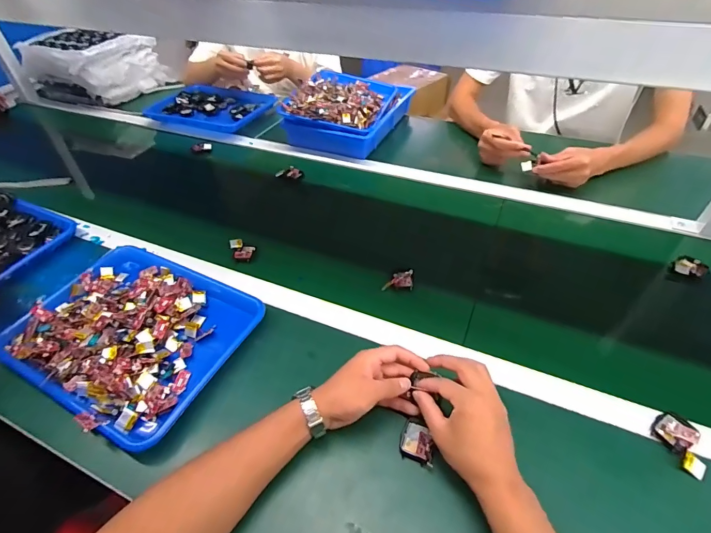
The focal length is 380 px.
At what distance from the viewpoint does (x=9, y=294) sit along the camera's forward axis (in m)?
0.62

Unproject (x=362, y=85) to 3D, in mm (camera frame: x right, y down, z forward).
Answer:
(19, -498, 1053)

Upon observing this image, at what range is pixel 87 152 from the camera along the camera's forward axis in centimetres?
137.9

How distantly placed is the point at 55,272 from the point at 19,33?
1.00 meters

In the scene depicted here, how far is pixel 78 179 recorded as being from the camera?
1.38 m

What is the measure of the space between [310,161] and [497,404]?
72.0 centimetres

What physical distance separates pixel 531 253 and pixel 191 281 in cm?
102.5

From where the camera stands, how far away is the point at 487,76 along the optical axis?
97.6 centimetres

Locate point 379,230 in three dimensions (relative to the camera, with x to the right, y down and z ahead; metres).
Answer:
(0.053, -0.082, 0.870)

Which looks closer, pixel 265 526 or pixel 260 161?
pixel 265 526

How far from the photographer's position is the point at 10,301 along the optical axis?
1.998 feet

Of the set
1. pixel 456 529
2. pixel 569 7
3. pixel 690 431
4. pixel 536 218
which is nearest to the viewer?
pixel 569 7

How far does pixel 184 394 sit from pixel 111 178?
1336 mm

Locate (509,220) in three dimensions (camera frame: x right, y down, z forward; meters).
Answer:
(0.478, -0.143, 1.203)

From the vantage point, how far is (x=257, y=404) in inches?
21.36

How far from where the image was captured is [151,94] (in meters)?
1.25

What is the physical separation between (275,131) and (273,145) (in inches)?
3.86

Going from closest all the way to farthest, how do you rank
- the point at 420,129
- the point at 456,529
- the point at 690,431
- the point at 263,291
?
the point at 456,529, the point at 690,431, the point at 263,291, the point at 420,129

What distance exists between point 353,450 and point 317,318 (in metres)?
0.55

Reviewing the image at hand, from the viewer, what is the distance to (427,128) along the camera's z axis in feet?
3.48

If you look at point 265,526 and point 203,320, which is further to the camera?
point 203,320

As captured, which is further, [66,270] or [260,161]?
[260,161]

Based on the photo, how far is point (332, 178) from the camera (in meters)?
0.98
